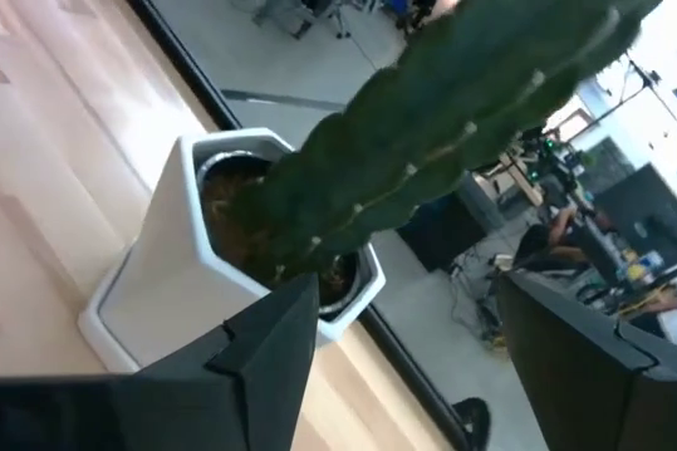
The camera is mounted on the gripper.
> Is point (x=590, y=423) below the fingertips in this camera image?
yes
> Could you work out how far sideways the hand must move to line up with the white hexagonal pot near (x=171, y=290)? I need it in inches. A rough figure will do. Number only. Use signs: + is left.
+4
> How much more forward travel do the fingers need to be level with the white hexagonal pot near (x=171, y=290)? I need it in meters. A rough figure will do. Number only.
0.07
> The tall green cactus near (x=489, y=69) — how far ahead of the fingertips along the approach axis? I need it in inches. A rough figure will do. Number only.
3
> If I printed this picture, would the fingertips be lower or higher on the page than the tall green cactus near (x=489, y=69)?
lower
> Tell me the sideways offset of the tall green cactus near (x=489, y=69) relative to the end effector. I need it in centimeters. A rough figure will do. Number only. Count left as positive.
-3
